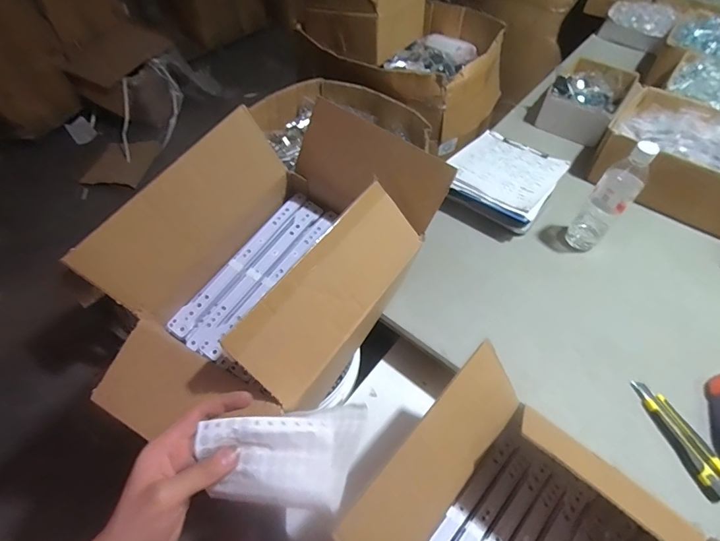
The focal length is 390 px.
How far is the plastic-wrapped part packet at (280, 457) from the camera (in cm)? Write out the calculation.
Edges: (193, 444), (364, 428)
Actual size ≈ 15.6 cm
Size in pixels = √((364 - 193)² + (444 - 428)²) = 172 px
Distance = focal length · actual size / size in pixels = 390 · 15.6 / 172 = 35.4 cm
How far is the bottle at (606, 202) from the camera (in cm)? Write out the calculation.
Edges: (652, 141), (572, 248)
Actual size ≈ 24.4 cm
Size in pixels = √((652 - 572)² + (248 - 141)²) = 134 px
Distance = focal length · actual size / size in pixels = 390 · 24.4 / 134 = 71.0 cm
